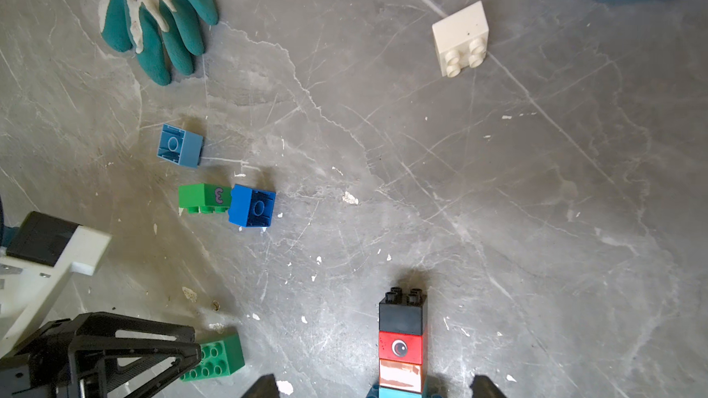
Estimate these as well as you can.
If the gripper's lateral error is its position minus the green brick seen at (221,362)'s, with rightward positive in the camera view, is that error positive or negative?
Positive.
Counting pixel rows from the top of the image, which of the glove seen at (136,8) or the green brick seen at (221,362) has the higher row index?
The green brick.
